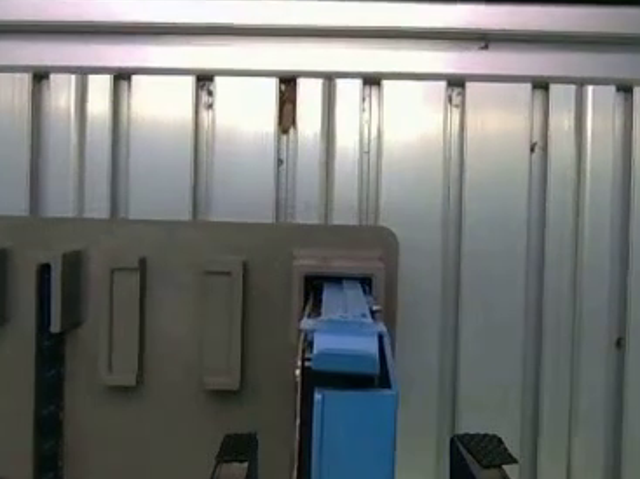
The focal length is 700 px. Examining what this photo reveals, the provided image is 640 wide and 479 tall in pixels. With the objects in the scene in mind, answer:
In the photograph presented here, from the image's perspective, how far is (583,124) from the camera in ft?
1.077

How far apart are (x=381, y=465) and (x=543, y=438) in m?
0.191

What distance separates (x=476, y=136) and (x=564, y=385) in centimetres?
12.6

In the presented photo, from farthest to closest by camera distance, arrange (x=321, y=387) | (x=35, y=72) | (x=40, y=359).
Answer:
(x=35, y=72) > (x=40, y=359) > (x=321, y=387)

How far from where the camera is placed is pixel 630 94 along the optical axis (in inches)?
12.87

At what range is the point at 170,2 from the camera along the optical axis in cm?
32.4

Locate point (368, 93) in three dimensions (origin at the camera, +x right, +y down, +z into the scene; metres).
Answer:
(0.024, -0.071, 0.331)

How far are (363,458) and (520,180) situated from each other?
195 millimetres

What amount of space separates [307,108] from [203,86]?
53 millimetres

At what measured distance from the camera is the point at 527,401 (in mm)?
338

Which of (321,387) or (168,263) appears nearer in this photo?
(321,387)

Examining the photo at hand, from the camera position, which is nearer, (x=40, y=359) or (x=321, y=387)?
(x=321, y=387)

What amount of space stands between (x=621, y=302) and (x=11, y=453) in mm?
300

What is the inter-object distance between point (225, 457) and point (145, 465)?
20.9 cm

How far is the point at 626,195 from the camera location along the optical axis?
330mm

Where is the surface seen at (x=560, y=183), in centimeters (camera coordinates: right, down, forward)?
(11.5, -2.7, 32.9)

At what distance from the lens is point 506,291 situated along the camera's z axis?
0.333m

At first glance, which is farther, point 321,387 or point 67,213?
point 67,213

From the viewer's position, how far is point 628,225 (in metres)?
0.331

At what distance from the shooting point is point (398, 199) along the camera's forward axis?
0.331 meters

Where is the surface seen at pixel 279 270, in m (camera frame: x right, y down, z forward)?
(-0.019, 0.014, 0.324)

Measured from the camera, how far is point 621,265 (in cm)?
33.3

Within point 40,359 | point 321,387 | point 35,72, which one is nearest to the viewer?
point 321,387
